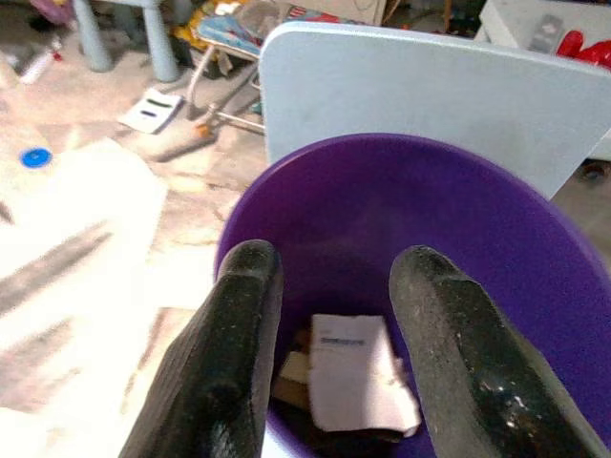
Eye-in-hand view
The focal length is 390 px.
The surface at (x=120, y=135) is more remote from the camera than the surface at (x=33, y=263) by 26.5cm.
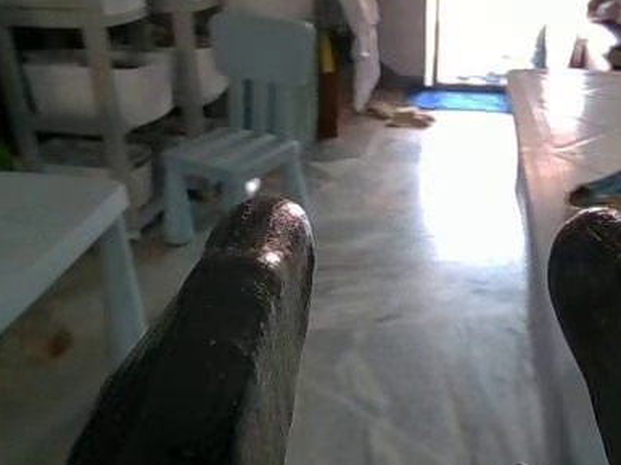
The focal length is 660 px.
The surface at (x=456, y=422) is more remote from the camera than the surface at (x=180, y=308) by 114.2cm.
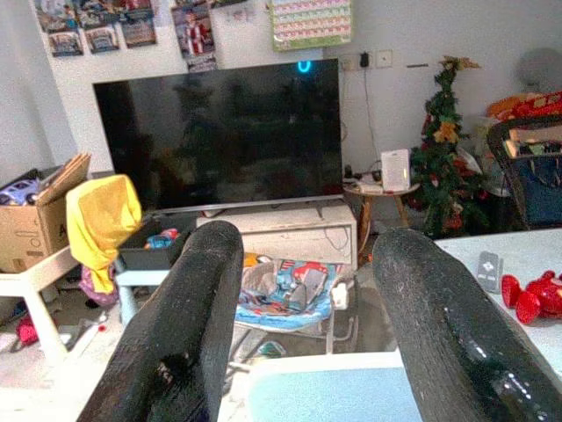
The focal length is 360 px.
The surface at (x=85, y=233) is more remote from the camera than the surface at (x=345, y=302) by 17.5cm.
